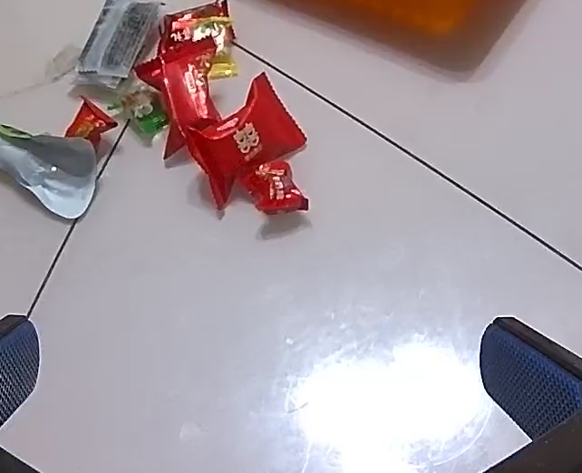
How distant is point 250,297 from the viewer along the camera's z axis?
34.4 centimetres

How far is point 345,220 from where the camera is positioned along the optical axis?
0.362 metres

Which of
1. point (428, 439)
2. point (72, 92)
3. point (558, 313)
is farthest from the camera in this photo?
point (72, 92)

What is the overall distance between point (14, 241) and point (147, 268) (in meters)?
0.090

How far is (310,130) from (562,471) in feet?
1.132

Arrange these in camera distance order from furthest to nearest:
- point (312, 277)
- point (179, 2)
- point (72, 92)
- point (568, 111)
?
point (179, 2), point (72, 92), point (568, 111), point (312, 277)

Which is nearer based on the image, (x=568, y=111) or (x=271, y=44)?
(x=568, y=111)

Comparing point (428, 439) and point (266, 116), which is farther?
point (266, 116)

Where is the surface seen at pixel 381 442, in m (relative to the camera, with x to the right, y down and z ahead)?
(0.041, 0.094, 0.296)

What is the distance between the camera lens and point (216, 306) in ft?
1.128

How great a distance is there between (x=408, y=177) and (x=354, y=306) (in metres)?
0.085

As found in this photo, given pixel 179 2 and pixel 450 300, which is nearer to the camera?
pixel 450 300

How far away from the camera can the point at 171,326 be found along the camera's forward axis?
34.0 centimetres

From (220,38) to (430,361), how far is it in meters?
0.250

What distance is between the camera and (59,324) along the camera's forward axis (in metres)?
0.347

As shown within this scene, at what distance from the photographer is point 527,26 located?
1.403ft

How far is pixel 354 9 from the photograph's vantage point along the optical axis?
45.6cm

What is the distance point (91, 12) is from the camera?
1.621 feet

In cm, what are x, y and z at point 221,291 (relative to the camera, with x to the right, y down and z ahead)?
(-3.5, 2.8, 34.9)

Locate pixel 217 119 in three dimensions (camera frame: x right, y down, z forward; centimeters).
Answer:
(-4.2, -6.7, 38.4)

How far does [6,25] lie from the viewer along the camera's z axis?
0.501 m

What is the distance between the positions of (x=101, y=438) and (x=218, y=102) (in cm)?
21.8

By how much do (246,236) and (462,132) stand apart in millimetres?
139
